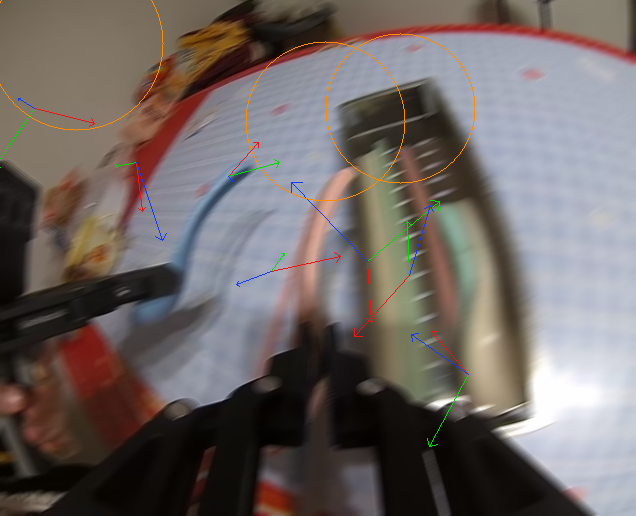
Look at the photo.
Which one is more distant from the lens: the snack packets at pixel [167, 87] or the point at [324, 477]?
snack packets at pixel [167, 87]
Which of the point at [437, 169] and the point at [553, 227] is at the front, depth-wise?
point at [553, 227]
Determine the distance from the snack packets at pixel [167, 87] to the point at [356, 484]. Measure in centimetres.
98
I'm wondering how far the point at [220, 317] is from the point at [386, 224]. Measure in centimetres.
17
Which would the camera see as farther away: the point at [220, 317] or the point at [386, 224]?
point at [220, 317]
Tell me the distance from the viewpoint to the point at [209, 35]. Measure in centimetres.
74
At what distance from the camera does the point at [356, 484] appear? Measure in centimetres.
14
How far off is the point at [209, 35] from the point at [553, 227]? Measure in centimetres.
114
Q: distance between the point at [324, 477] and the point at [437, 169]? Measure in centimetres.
26
